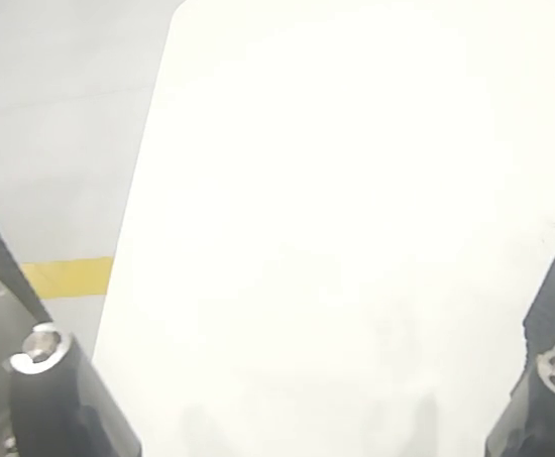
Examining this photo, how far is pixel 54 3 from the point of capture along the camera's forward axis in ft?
6.837

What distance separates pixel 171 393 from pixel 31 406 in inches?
8.82

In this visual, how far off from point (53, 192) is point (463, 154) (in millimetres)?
1368

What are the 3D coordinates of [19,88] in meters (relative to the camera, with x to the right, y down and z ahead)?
(-0.941, -0.511, 1.789)

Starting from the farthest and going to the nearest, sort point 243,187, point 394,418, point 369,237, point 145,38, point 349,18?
1. point 145,38
2. point 349,18
3. point 243,187
4. point 369,237
5. point 394,418

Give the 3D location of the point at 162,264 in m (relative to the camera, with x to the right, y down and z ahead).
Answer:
(-0.079, 0.025, 0.342)

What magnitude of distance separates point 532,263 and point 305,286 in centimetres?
14.0

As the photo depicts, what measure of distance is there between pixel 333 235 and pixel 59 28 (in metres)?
2.039

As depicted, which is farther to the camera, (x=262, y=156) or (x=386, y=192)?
(x=262, y=156)

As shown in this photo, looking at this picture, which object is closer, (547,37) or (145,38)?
(547,37)

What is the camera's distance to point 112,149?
4.918 ft

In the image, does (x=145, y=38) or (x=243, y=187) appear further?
(x=145, y=38)

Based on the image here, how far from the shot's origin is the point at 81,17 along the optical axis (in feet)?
6.450

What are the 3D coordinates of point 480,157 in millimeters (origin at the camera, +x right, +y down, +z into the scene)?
(145, -51, 336)

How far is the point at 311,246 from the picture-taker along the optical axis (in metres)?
0.324

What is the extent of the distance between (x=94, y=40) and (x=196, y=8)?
1.535 meters

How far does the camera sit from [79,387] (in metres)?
0.082

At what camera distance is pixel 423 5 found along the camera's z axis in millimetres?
446

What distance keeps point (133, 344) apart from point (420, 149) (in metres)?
0.239

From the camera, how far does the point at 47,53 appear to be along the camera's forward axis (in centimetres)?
186.8

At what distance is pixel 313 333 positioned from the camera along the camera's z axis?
0.291 meters

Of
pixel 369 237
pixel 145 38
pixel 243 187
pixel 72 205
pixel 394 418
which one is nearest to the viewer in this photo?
pixel 394 418

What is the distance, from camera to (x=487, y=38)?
40.3 centimetres
